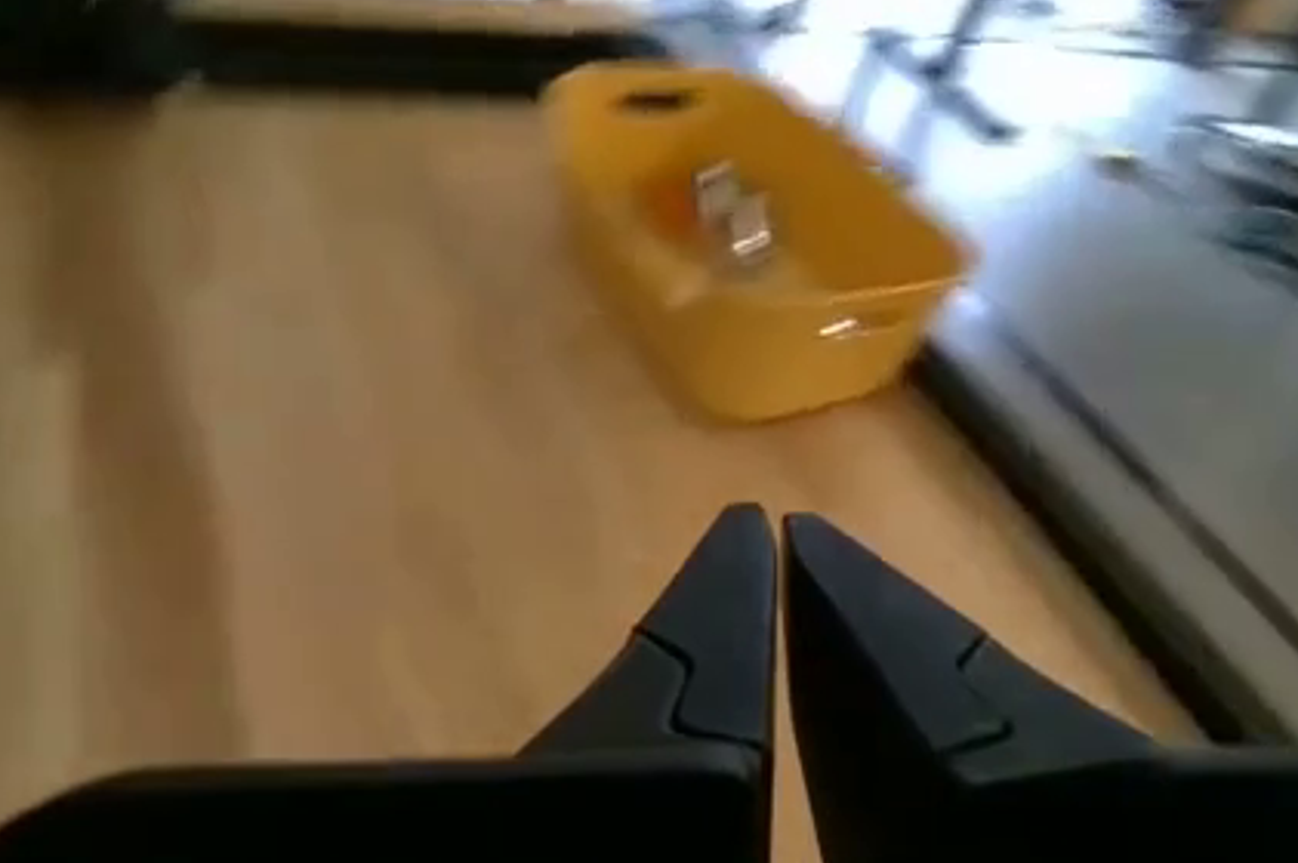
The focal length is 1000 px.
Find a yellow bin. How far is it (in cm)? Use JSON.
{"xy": [778, 343], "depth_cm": 40.9}
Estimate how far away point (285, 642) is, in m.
0.314
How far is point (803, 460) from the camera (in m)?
0.442
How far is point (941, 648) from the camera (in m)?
0.072
